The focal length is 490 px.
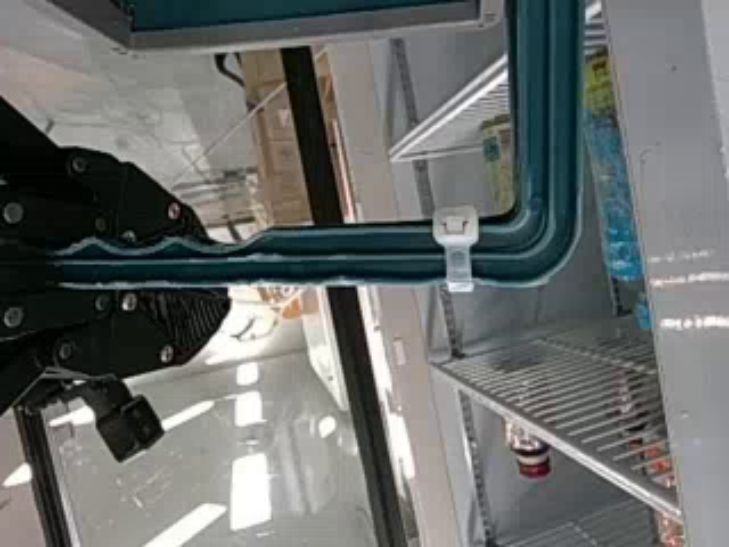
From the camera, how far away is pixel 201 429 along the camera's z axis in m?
0.689

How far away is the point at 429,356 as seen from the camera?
0.638 meters

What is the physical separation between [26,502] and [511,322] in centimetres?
70.6

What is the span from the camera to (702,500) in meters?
0.184

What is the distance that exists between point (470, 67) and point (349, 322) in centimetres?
36.6

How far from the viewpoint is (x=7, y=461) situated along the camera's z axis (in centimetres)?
68.3

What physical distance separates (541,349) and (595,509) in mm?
264

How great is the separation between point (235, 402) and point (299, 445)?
0.352ft

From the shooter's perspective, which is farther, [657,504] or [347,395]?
[347,395]

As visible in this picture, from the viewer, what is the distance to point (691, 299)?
172 millimetres

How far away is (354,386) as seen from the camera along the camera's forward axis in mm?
623

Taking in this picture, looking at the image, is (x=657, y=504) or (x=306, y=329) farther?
(x=306, y=329)

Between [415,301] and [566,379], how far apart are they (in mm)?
203

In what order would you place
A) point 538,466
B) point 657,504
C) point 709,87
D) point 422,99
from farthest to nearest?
point 422,99, point 538,466, point 657,504, point 709,87

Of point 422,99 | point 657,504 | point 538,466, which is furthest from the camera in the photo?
point 422,99

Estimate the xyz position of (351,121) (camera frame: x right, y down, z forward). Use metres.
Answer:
(-0.015, -0.196, 0.636)

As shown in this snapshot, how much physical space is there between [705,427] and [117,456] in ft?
1.523

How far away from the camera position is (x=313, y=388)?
690 mm

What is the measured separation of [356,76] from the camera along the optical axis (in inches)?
24.95

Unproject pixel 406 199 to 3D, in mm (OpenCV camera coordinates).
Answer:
(56, -97, 645)

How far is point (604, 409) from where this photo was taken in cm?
44.0

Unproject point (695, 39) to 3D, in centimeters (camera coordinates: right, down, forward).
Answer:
(10.7, -7.6, 15.4)

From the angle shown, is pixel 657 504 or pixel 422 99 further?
pixel 422 99
